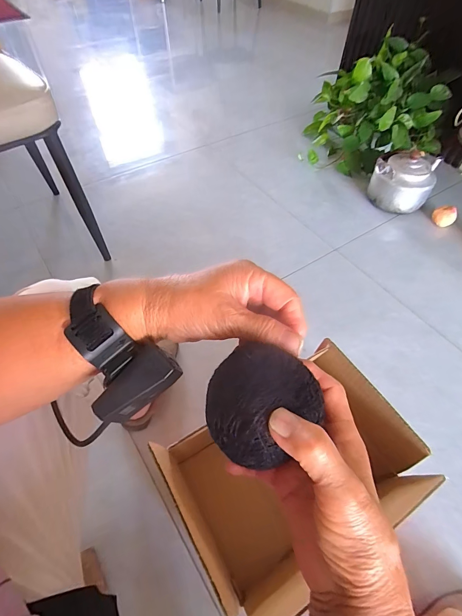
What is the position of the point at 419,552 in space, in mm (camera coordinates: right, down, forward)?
(370, 479, 640)

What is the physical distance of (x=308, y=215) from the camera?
3.759ft

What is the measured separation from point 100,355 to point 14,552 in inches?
6.99

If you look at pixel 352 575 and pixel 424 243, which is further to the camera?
pixel 424 243

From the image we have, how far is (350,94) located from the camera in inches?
47.39

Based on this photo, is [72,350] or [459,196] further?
[459,196]

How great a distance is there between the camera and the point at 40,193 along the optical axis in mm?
1182

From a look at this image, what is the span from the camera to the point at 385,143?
1.309 m

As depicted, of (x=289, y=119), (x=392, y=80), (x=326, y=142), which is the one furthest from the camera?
(x=289, y=119)

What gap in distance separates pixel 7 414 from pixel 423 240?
1.254 m

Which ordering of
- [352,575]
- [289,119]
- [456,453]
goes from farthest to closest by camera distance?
[289,119], [456,453], [352,575]

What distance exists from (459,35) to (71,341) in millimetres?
1725

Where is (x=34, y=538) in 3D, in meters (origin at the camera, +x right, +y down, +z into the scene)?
(-0.166, 0.195, 0.276)

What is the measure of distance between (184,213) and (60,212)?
473 mm

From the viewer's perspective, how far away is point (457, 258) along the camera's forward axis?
1.093 meters

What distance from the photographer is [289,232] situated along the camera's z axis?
1092 millimetres

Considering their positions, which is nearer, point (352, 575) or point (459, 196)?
point (352, 575)

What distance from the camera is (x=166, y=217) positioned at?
1.227m

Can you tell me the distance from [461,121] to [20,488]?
1.551m

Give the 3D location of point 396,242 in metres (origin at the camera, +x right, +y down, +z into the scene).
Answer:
(0.574, -0.227, 1.130)

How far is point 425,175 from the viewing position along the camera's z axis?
3.617 feet

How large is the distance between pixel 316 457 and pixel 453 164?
1.633m

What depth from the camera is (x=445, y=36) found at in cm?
123.4
